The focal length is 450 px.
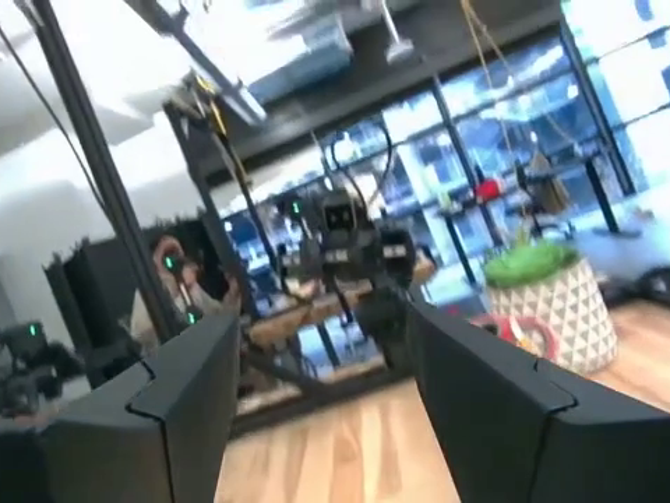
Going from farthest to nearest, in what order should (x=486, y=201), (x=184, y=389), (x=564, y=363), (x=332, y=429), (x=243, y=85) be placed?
1. (x=486, y=201)
2. (x=243, y=85)
3. (x=332, y=429)
4. (x=564, y=363)
5. (x=184, y=389)

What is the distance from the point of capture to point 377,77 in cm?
395.3

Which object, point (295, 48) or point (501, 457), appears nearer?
point (501, 457)

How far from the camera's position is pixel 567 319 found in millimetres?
575

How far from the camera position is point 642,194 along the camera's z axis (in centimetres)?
401.2

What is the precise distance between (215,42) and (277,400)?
9.940 ft

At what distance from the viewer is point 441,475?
1.587ft

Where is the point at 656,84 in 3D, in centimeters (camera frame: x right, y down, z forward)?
(258.6, -135.0, 393.5)

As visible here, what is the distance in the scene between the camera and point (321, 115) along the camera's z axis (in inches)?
156.70

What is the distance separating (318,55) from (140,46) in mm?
1465

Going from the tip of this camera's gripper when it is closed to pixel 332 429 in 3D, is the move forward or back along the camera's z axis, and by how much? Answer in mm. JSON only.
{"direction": "forward", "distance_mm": 561}

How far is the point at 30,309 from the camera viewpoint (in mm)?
3552

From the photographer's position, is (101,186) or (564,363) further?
(101,186)

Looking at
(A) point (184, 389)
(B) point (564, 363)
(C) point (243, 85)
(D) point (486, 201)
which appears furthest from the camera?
(D) point (486, 201)

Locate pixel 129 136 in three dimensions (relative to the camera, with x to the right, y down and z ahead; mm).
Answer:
(-1701, -953, 3605)

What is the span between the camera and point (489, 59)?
155.07 inches

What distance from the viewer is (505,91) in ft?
13.001

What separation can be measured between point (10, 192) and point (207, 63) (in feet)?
6.722

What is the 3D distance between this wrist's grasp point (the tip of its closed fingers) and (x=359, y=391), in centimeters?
67.5

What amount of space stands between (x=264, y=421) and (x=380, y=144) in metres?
3.517

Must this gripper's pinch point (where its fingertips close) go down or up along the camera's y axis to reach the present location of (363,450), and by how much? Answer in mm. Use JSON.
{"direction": "down", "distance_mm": 234}

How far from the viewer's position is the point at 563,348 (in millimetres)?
581

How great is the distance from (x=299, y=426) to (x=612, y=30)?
444.6 centimetres

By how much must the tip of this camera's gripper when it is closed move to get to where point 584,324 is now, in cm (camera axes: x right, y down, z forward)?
(29.7, 6.9, 46.5)

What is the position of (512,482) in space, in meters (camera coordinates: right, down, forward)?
(0.027, 0.035, 0.071)

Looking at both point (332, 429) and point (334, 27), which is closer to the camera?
point (332, 429)

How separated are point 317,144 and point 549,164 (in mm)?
1957
